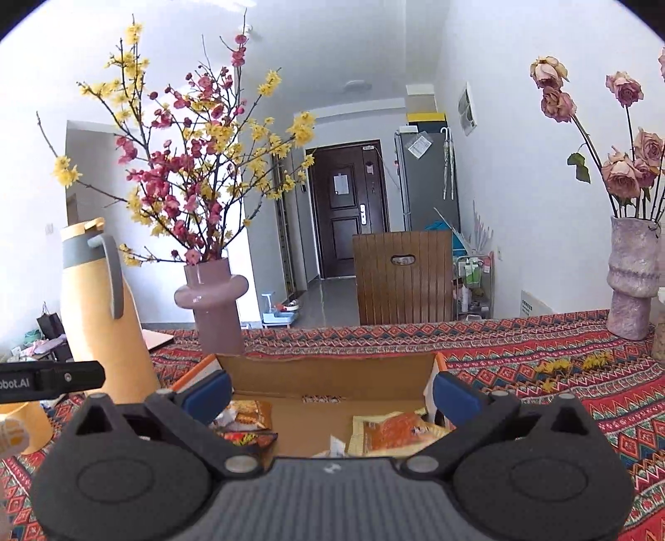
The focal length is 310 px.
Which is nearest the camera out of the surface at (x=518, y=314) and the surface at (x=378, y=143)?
The surface at (x=518, y=314)

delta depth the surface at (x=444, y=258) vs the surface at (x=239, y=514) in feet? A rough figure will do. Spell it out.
Four feet

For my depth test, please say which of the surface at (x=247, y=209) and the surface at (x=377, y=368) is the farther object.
The surface at (x=247, y=209)

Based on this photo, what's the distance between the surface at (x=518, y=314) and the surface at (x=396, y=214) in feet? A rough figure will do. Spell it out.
Eleven feet

